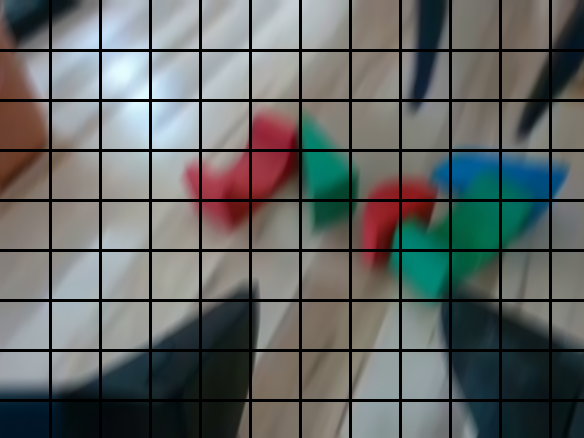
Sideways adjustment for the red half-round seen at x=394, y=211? 25 millimetres right
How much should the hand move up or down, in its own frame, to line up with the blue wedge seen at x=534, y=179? 11 millimetres up
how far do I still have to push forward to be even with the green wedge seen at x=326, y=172 106 millimetres
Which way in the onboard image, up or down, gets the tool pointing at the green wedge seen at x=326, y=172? up
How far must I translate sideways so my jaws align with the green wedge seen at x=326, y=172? 5 millimetres left
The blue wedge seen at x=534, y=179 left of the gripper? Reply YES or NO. NO
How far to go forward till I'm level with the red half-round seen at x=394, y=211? 84 millimetres
